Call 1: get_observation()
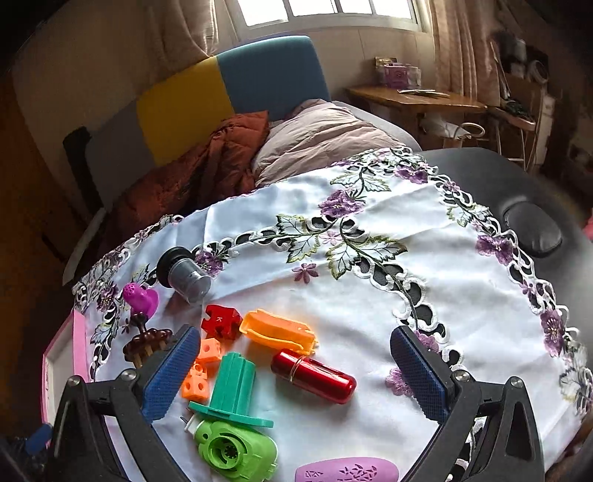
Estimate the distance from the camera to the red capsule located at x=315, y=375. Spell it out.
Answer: sixteen centimetres
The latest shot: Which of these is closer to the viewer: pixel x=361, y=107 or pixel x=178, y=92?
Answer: pixel x=178, y=92
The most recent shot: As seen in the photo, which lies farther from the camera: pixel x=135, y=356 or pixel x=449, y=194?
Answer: pixel x=449, y=194
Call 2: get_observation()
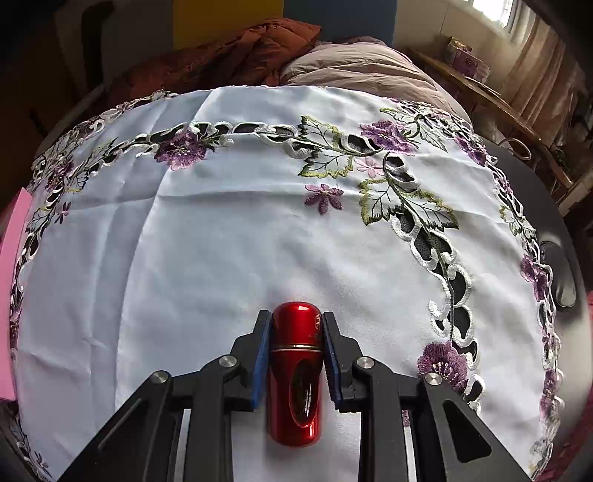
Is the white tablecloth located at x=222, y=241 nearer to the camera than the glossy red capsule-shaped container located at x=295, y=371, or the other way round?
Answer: the glossy red capsule-shaped container
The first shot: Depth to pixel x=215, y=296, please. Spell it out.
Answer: twenty-six centimetres
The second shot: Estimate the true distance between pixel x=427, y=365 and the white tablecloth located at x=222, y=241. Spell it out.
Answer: fifteen centimetres
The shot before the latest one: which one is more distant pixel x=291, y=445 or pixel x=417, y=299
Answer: pixel x=417, y=299
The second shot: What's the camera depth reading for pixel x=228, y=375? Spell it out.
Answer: seven centimetres
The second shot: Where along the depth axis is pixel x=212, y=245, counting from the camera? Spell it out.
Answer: fourteen centimetres
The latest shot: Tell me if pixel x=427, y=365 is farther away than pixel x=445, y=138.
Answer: no
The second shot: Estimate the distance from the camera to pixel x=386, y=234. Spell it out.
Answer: fifteen centimetres
